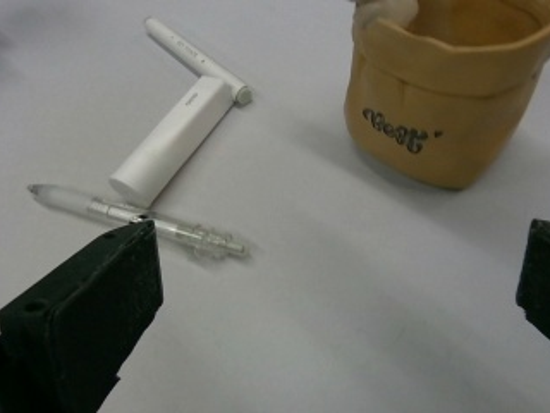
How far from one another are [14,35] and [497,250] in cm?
44.8

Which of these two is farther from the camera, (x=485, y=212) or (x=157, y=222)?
(x=157, y=222)

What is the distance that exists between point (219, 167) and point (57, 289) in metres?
0.156

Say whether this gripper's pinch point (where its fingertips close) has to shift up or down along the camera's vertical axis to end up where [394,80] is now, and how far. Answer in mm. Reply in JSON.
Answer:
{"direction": "up", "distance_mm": 56}

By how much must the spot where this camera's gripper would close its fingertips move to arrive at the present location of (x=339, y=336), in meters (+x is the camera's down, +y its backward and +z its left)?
(0.046, -0.038, -0.009)

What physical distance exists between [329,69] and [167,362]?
0.639ft

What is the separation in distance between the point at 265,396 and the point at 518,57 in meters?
0.151

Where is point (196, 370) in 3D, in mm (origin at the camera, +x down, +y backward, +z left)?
(67, -155, 32)

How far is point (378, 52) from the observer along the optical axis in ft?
0.455

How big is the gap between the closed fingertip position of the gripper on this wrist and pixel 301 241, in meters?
0.067

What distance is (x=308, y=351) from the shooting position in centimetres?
14.9

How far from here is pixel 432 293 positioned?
0.494 ft

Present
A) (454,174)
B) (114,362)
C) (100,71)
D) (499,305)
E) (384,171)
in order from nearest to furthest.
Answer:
1. (114,362)
2. (499,305)
3. (454,174)
4. (384,171)
5. (100,71)

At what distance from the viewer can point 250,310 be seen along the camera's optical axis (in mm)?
165

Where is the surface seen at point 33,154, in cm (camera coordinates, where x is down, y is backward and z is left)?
(-3.5, -26.2, 16.1)

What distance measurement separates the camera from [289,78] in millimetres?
248

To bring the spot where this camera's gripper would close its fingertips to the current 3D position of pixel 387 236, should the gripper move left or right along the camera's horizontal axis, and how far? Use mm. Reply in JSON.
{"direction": "right", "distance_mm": 35}

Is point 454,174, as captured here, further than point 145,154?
No

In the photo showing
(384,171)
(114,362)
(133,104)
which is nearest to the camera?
(114,362)

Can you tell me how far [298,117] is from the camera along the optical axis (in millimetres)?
226

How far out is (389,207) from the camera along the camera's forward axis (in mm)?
178

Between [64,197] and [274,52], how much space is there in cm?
16.6

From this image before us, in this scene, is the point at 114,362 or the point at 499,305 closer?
the point at 114,362

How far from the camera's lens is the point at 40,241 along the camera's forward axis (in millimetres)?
215

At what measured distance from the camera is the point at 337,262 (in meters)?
0.168

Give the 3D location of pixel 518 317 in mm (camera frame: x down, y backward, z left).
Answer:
(43, -138, -95)

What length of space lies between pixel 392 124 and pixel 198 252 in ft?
0.359
